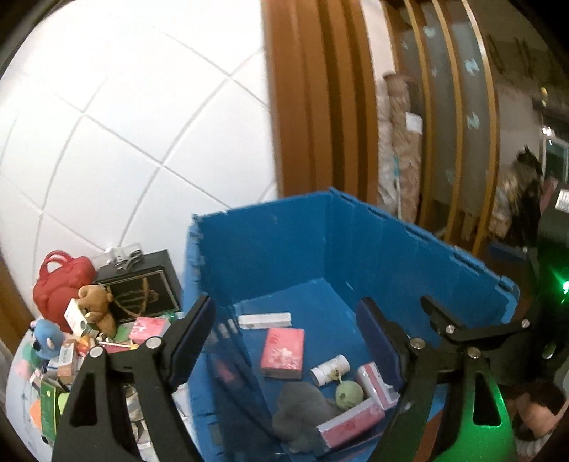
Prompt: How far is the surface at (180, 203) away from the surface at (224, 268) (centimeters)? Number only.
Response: 35.1

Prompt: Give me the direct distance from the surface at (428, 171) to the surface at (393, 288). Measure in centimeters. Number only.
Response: 102.3

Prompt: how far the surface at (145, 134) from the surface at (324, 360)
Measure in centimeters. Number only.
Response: 88.9

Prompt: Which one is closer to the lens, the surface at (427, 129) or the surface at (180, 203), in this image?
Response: surface at (180, 203)

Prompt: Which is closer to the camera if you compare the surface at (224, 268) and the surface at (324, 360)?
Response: surface at (324, 360)

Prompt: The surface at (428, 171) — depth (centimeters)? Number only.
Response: 105.5

